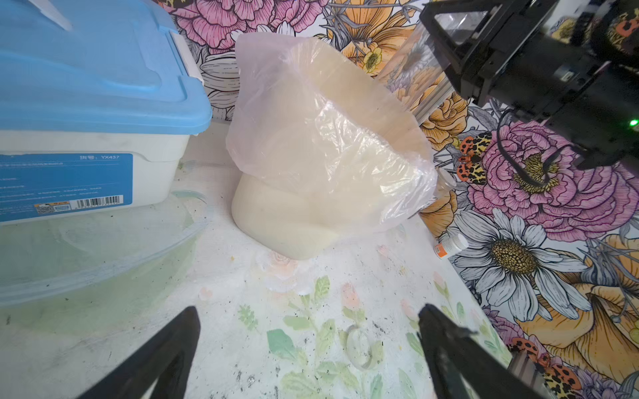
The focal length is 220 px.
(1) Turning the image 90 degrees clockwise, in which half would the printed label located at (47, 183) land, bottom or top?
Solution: top
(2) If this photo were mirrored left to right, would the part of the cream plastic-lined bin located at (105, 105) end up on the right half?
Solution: yes
